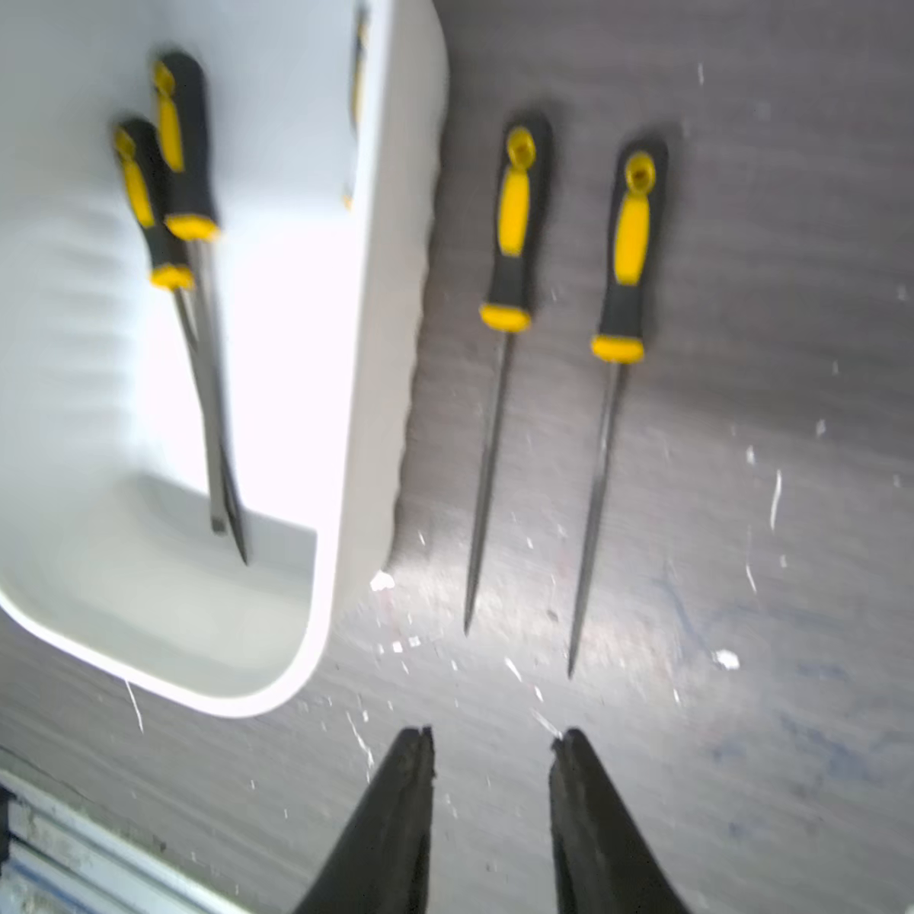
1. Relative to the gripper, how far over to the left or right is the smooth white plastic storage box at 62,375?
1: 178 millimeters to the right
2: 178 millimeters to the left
2
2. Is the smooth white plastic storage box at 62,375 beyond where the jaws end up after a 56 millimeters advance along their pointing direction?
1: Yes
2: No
1
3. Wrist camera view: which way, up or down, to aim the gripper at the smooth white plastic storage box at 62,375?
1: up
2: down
1
